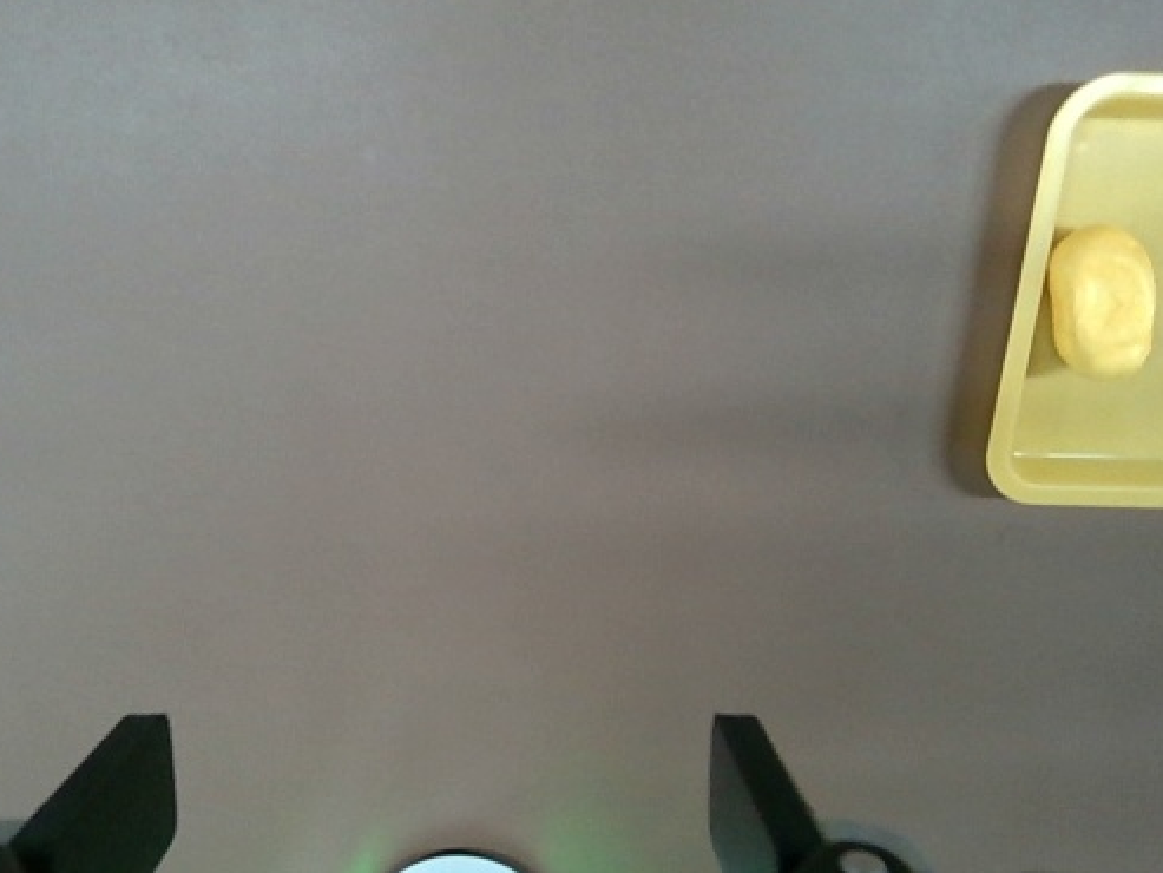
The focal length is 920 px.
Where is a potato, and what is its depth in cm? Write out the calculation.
Position in the image: (1102, 296)
Edge pixels: (1101, 225), (1101, 376)
Span in pixels = 376 - 225 = 151 px
True span ~ 9.0 cm
Distance from the camera = focal length * true span / span in pixels = 920 * 9.0 / 151 = 54.8 cm
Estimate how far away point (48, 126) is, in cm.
56.1
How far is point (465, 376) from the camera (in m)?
0.599
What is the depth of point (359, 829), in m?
0.713
